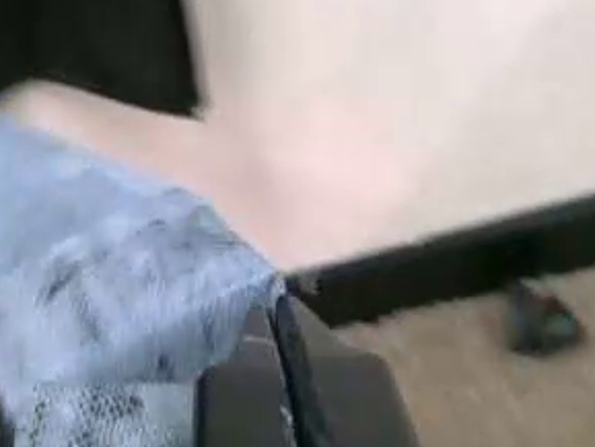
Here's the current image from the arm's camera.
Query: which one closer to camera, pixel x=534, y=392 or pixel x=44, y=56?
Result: Measured from the camera, the closer of pixel x=534, y=392 and pixel x=44, y=56 is pixel x=44, y=56.
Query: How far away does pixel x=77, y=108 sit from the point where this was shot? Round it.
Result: The estimated depth of pixel x=77, y=108 from the camera is 42 centimeters.
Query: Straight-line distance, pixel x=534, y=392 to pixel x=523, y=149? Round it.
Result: The vector from pixel x=534, y=392 to pixel x=523, y=149 has a length of 12 centimeters.
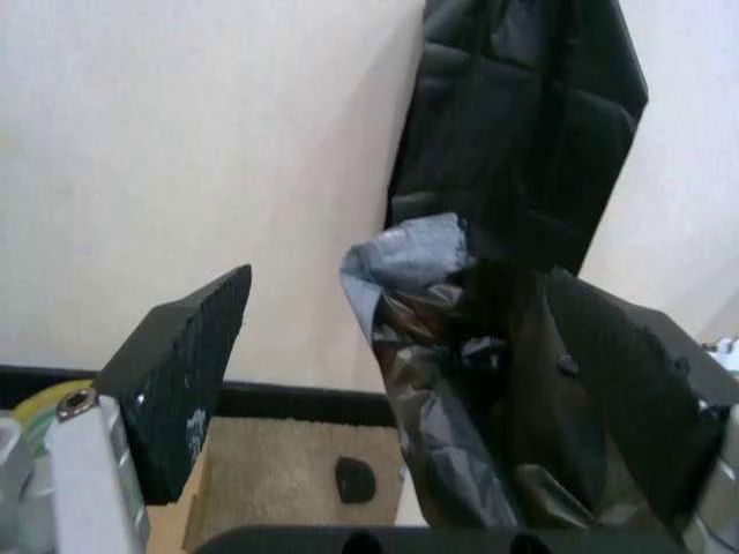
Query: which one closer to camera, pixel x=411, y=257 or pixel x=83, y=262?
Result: Measured from the camera, the closer of pixel x=411, y=257 and pixel x=83, y=262 is pixel x=411, y=257.
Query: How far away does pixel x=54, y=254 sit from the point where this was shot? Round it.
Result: The estimated depth of pixel x=54, y=254 from the camera is 44 centimeters.
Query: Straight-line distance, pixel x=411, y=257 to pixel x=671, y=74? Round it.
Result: The vector from pixel x=411, y=257 to pixel x=671, y=74 has a length of 44 centimeters.
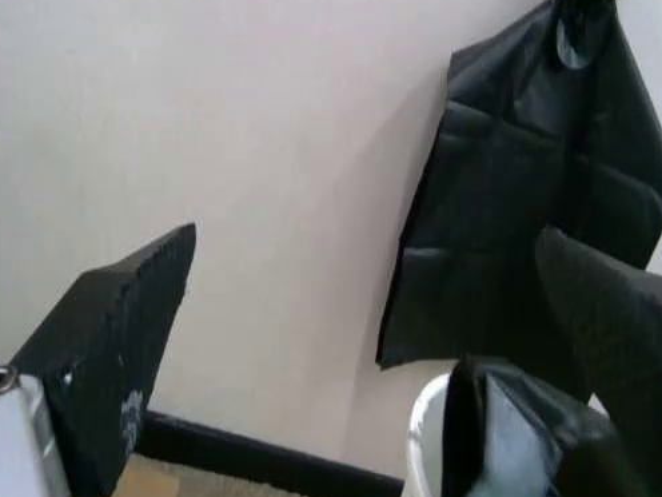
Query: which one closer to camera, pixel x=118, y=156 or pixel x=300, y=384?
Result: Measured from the camera, the closer of pixel x=118, y=156 and pixel x=300, y=384 is pixel x=118, y=156.
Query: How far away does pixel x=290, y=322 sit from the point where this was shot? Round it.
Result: The estimated depth of pixel x=290, y=322 from the camera is 55 centimeters.
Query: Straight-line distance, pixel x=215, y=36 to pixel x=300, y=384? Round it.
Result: The vector from pixel x=215, y=36 to pixel x=300, y=384 has a length of 34 centimeters.
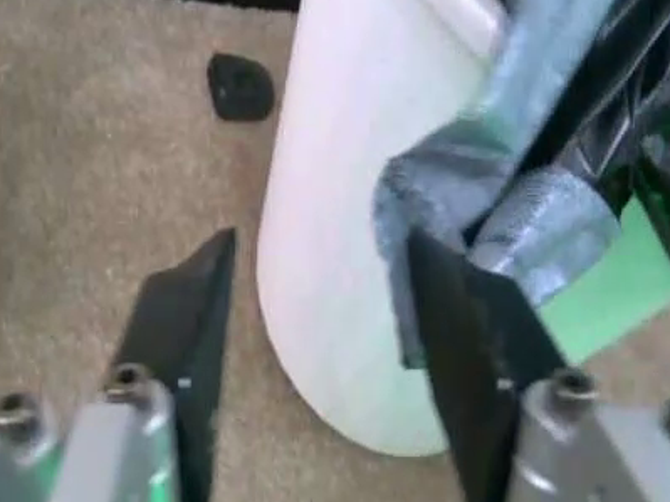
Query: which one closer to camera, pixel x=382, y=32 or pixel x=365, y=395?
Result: Measured from the camera, the closer of pixel x=382, y=32 and pixel x=365, y=395 is pixel x=382, y=32.
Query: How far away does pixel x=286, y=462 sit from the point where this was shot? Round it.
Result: The estimated depth of pixel x=286, y=462 from the camera is 36 centimeters.
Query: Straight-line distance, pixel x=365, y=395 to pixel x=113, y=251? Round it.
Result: The vector from pixel x=365, y=395 to pixel x=113, y=251 has a length of 20 centimeters.
